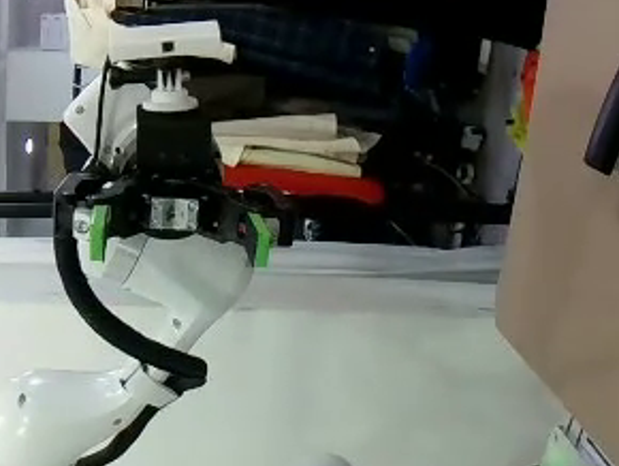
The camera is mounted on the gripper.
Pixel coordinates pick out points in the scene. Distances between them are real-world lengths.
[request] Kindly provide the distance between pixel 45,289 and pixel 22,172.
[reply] About 383 cm.
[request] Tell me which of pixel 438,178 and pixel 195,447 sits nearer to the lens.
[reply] Pixel 195,447.
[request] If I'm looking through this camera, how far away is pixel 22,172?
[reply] About 534 cm.
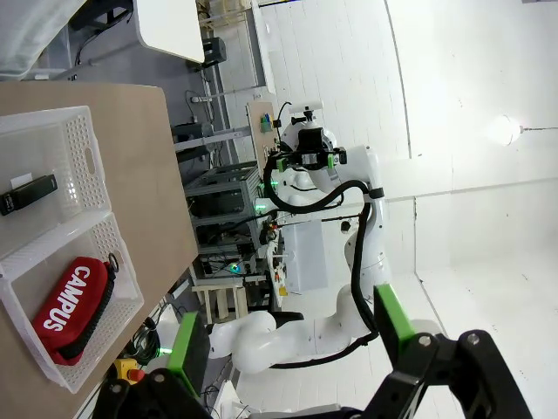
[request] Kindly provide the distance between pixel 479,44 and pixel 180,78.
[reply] About 402 cm.
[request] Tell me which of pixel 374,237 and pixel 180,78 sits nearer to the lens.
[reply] Pixel 374,237.
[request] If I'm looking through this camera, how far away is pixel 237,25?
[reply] About 392 cm.
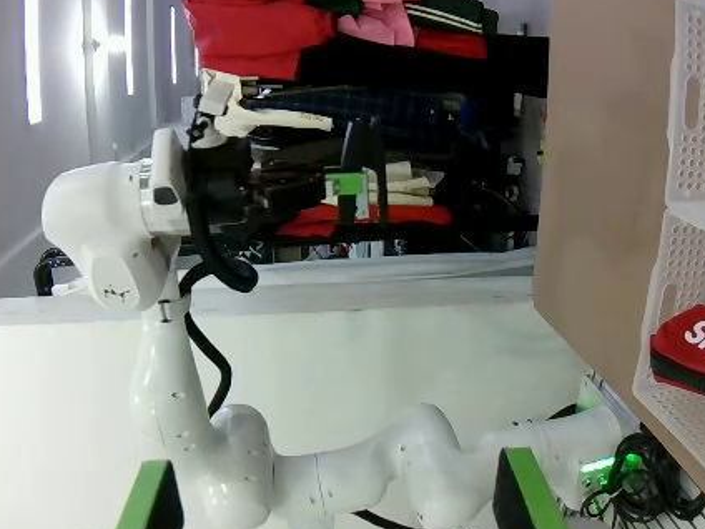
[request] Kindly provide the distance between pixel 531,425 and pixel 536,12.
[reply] About 222 cm.
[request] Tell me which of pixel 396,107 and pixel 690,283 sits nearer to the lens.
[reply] Pixel 690,283.
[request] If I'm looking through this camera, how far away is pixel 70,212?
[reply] About 59 cm.
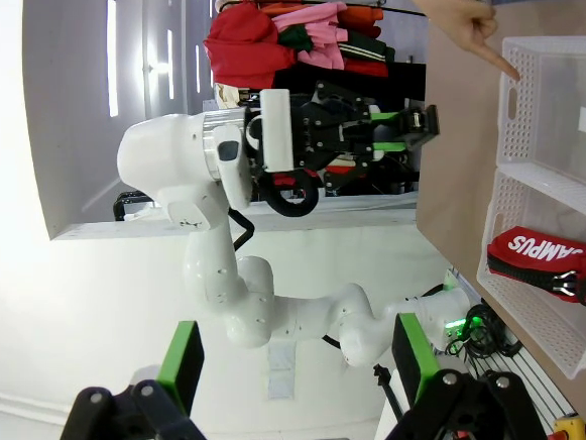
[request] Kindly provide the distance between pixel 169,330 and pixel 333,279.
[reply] About 105 cm.
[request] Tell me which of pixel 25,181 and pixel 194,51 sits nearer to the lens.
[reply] Pixel 25,181.
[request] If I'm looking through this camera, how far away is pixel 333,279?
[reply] About 213 cm.
